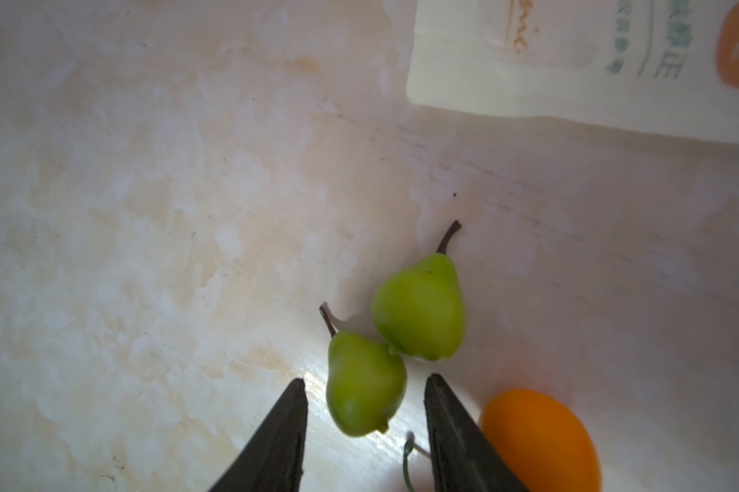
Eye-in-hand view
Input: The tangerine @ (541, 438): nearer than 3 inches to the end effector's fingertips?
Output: Yes.
